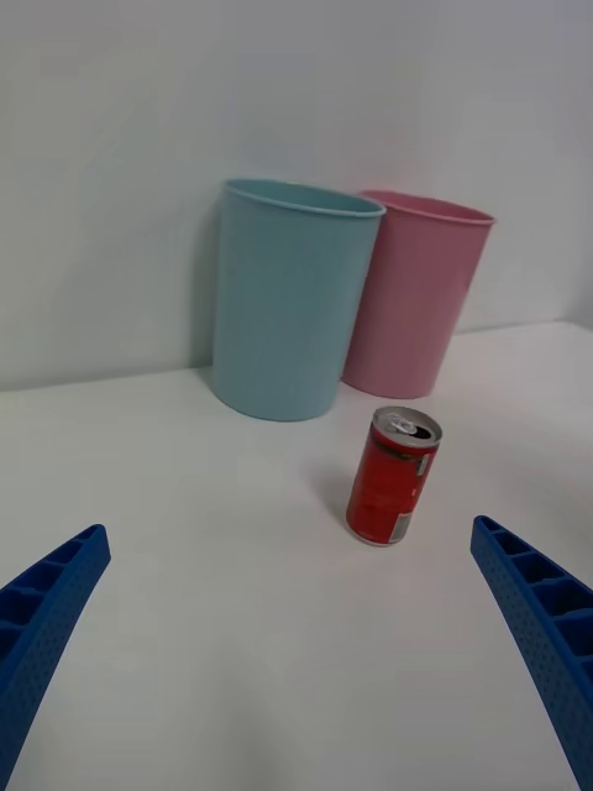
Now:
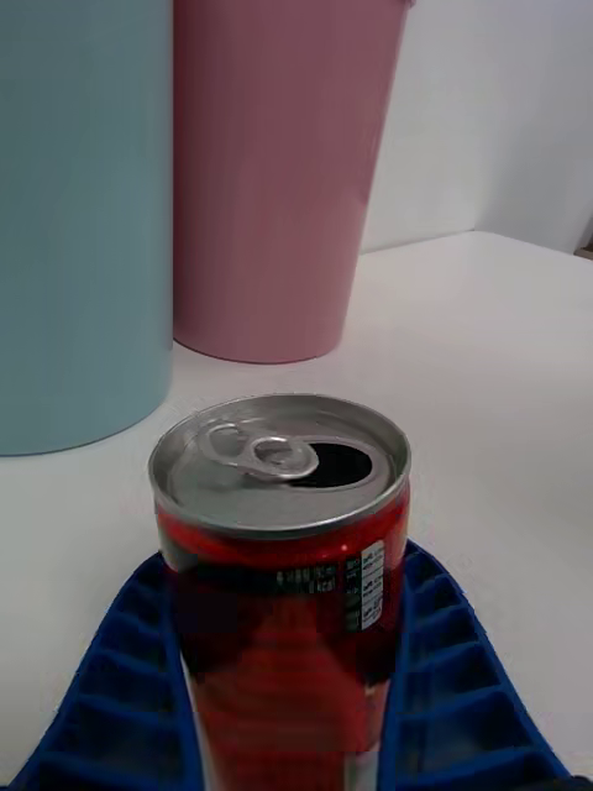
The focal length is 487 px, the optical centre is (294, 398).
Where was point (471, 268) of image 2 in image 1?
[541, 353]
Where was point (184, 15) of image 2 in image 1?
[378, 232]
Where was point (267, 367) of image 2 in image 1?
[388, 400]
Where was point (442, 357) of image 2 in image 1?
[496, 410]
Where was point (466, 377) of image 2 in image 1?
[507, 424]
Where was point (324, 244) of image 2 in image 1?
[430, 338]
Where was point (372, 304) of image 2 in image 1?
[459, 371]
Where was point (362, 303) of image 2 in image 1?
[452, 369]
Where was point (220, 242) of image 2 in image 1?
[375, 331]
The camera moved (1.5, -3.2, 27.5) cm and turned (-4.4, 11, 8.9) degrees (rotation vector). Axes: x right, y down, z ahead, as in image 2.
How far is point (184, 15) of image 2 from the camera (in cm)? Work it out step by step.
In image 1: (378, 232)
Lens distortion: small
With the camera's turn undone = (378, 232) rotated by (4.4, -11, -8.9) degrees = (255, 187)
Disparity in y = 187 - 15 = 172 px
Pixels from centre = 187 - 398 = -211 px
Depth = (focal length × move down - pixels from centre × move ahead) / disparity = (487 × (-3.2) - (-211) × 27.5) / 172 = (-1558.4 - (-5802.5)) / 172 = 4244.1 / 172 = 24.7 cm
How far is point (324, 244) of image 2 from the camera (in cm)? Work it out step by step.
In image 1: (430, 338)
Lens distortion: small
With the camera's turn undone = (430, 338) rotated by (4.4, -11, -8.9) degrees = (321, 289)
Disparity in y = 289 - 244 = 45 px
Pixels from centre = 289 - 398 = -109 px
Depth = (focal length × move down - pixels from centre × move ahead) / disparity = (487 × (-3.2) - (-109) × 27.5) / 45 = (-1558.4 - (-2997.5)) / 45 = 1439.1 / 45 = 32.0 cm
